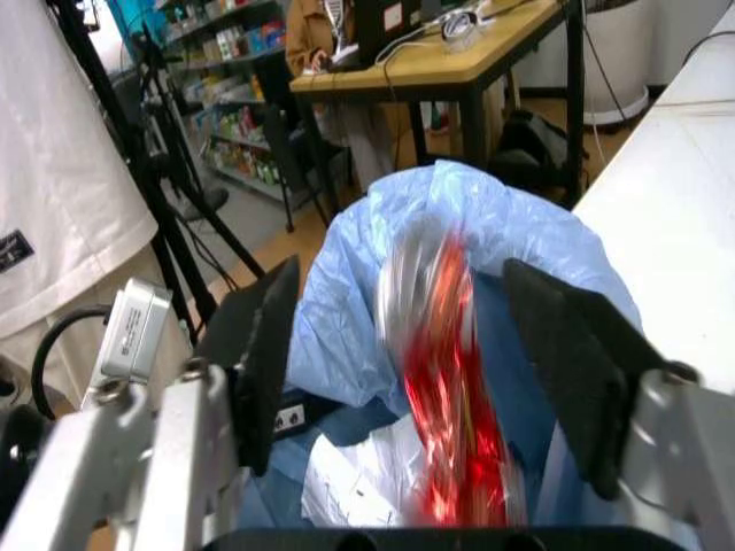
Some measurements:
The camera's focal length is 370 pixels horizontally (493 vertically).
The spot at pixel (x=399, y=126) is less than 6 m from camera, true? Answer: yes
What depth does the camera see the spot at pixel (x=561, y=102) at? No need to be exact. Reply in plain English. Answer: Roughly 2.5 m.
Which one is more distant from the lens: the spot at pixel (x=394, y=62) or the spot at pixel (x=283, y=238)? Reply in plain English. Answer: That would be the spot at pixel (x=283, y=238).
